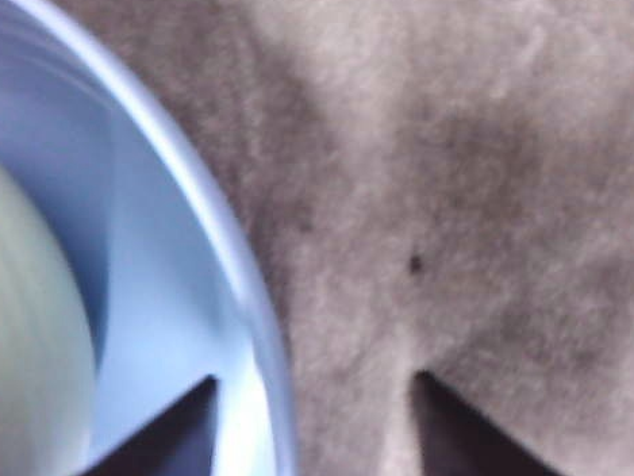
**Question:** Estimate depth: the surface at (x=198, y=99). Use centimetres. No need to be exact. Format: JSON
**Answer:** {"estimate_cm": 13}

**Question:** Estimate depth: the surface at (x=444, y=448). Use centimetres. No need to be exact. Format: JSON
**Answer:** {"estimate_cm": 10}

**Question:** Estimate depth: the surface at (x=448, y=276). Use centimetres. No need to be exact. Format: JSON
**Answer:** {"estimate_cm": 11}

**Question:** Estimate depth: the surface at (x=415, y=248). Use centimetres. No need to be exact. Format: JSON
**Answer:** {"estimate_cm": 12}

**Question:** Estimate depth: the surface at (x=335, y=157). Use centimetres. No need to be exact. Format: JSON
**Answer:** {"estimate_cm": 12}

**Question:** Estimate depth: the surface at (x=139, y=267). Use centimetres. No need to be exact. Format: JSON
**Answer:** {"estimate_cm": 14}

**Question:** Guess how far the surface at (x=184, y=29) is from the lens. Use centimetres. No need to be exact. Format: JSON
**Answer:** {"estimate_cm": 12}

